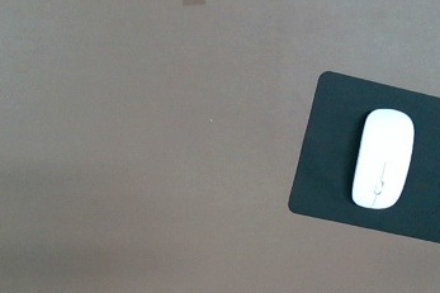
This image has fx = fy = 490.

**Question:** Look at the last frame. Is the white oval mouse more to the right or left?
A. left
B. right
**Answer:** B. right

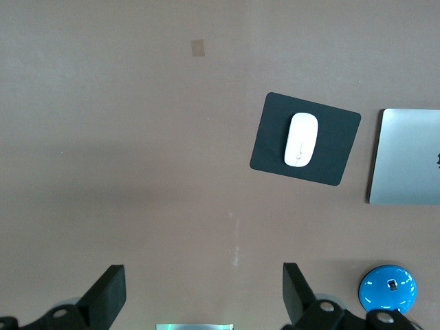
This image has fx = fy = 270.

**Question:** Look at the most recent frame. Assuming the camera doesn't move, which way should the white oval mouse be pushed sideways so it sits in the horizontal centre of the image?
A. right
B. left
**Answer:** B. left

